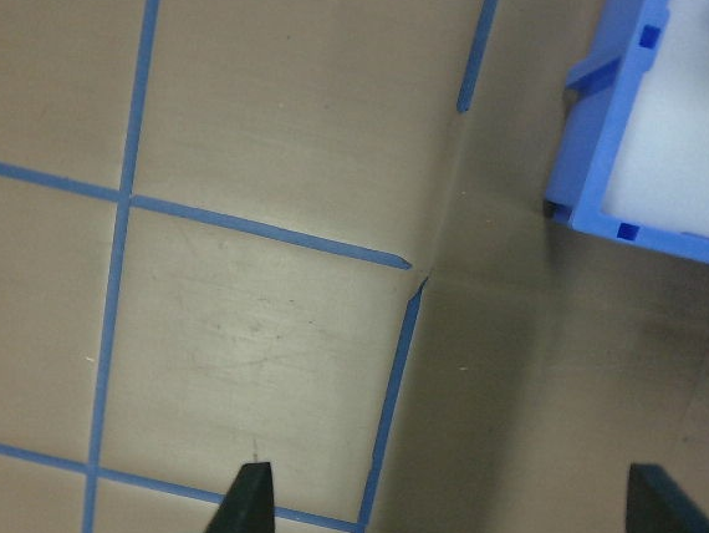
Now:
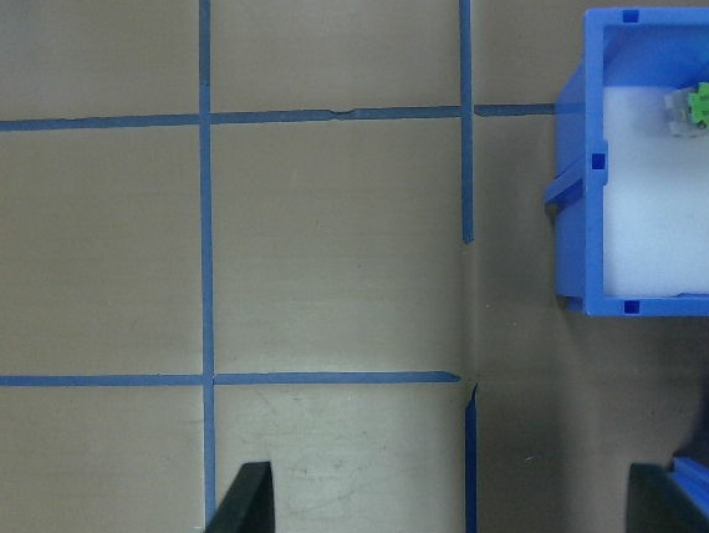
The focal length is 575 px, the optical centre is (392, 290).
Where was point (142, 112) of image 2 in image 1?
out of view
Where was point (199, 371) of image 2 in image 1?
[115, 186]
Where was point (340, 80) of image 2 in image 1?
out of view
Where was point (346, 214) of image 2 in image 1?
[325, 38]
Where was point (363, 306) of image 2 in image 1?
[321, 158]
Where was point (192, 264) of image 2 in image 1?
[125, 53]
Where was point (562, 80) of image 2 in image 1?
out of view
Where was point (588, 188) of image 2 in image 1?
[625, 71]
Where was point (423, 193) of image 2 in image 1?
[424, 35]
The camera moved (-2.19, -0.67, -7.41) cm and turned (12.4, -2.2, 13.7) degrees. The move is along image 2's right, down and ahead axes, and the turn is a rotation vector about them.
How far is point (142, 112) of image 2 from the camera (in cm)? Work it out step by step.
Same point in image 1: out of view, so can't triangulate
Estimated depth ≈ 54.1 cm
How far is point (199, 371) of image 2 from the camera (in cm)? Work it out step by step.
Same point in image 1: (115, 186)
Lens distortion: small
With the camera's turn undone = (115, 186) rotated by (-12.4, 2.2, -13.7) degrees = (141, 375)
Shift in x = 141 - 199 = -58 px
Pixels from centre = 141 - 392 = -251 px
Depth = (focal length · move right - pixels from centre · move ahead) / shift = (575 · (-2.19) - (-251) · (-7.41)) / (-58) = (-1259.25 - 1859.91) / (-58) = -3119.16 / (-58) = 53.8 cm
